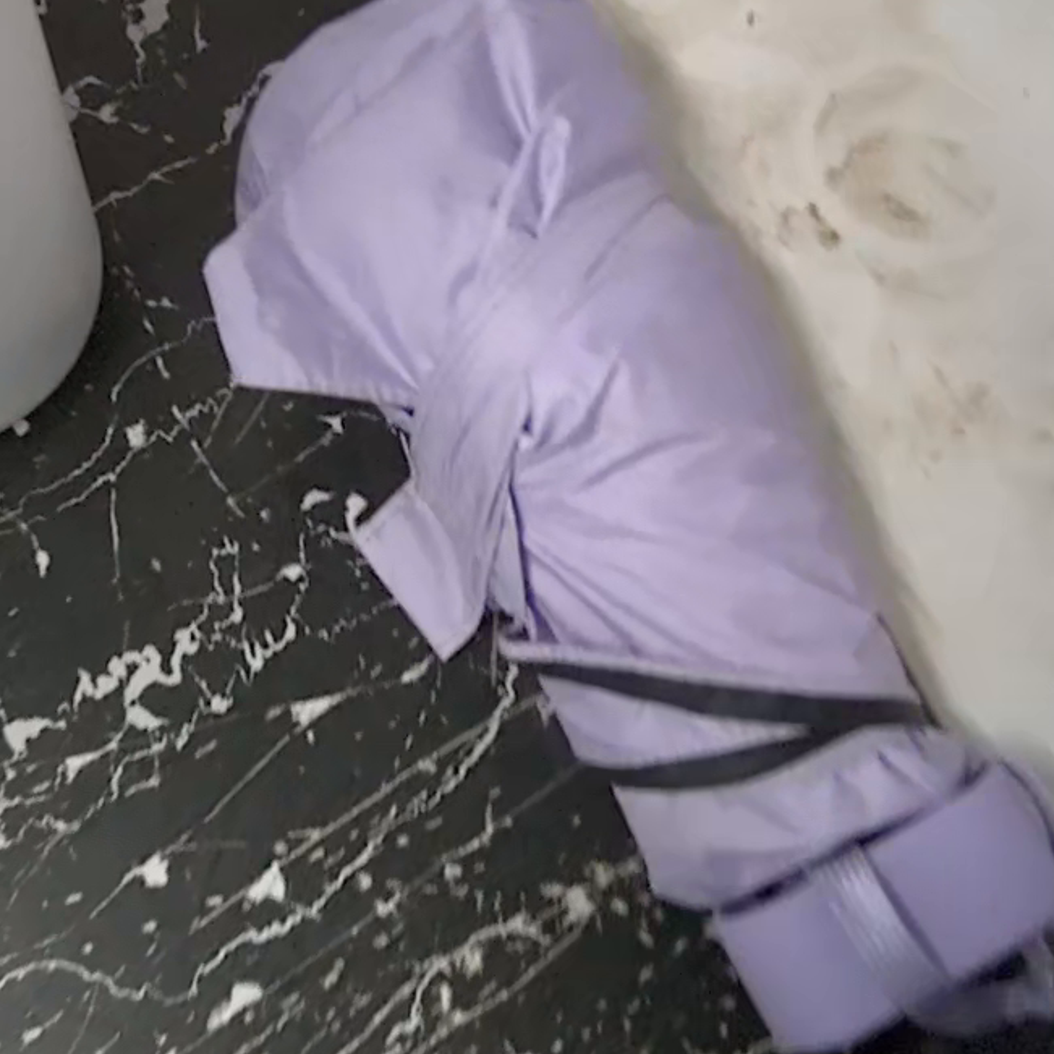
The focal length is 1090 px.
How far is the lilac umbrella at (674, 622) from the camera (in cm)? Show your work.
True size: about 18.2 cm
Edge pixels: (317, 33), (915, 1019)
Size in the image = sqrt((915 - 317)^2 + (1019 - 33)^2) = 1153 px
Distance from the camera = focal length * true size / size in the image = 1090 * 18.2 / 1153 = 17.2 cm
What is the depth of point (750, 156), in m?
0.229
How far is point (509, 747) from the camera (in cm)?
21.2
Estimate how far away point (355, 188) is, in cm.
18.3
